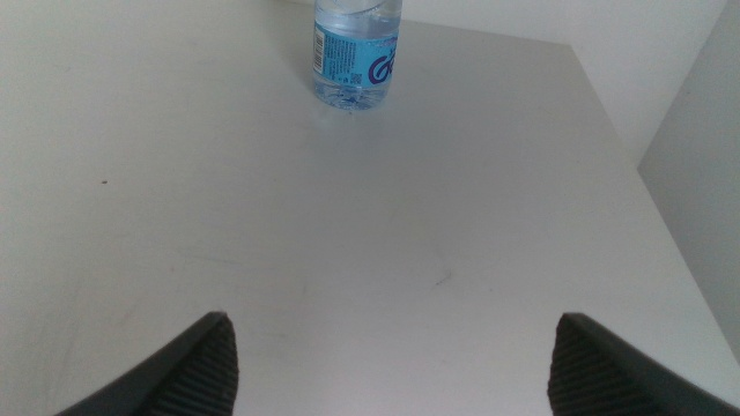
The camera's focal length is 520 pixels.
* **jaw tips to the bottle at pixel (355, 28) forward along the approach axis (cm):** 30.4
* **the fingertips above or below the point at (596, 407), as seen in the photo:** above
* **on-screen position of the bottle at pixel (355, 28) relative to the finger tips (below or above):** above
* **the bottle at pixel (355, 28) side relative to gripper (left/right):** left
